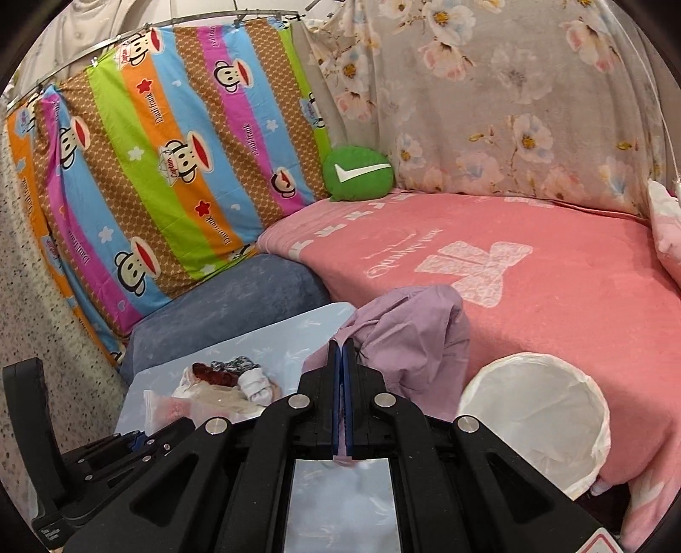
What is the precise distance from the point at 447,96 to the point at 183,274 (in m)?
1.260

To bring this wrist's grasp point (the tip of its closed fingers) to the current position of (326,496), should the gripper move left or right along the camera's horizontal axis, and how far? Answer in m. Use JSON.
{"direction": "left", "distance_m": 0.021}

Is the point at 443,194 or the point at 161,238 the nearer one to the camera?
the point at 161,238

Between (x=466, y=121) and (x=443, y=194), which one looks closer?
(x=466, y=121)

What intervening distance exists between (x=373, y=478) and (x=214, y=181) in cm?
108.0

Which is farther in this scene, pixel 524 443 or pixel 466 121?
pixel 466 121

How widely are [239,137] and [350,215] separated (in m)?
0.582

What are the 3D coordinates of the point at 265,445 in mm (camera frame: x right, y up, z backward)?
(-21, -43, -59)

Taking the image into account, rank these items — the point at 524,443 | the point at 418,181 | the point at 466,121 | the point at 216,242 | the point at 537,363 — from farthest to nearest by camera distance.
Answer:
the point at 418,181
the point at 216,242
the point at 466,121
the point at 524,443
the point at 537,363

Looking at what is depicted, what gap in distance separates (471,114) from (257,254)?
3.546 ft

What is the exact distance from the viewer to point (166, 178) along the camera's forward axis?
0.773 m

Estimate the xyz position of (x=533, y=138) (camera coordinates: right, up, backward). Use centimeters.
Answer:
(64.1, 49.6, -60.3)

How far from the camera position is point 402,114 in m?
0.944

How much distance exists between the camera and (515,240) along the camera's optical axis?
57.4 centimetres

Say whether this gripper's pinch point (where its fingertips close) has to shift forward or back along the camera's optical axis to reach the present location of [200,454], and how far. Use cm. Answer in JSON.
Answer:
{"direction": "back", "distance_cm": 7.7}

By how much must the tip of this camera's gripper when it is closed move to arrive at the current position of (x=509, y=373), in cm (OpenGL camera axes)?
(26.4, -10.2, -21.2)

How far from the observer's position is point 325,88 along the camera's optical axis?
1.040 m

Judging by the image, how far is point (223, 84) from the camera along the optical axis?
0.784m

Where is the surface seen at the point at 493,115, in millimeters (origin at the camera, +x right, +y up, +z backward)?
(528, 598, -668)

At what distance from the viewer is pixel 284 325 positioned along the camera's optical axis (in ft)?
2.015

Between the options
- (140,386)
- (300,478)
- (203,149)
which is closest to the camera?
(300,478)

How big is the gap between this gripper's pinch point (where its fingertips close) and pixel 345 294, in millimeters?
607

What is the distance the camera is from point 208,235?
974 mm

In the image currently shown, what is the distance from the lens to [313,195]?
50.10 inches

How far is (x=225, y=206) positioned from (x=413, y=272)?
819 mm

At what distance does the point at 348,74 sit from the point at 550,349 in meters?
1.284

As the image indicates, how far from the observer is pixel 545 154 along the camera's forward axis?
0.604m
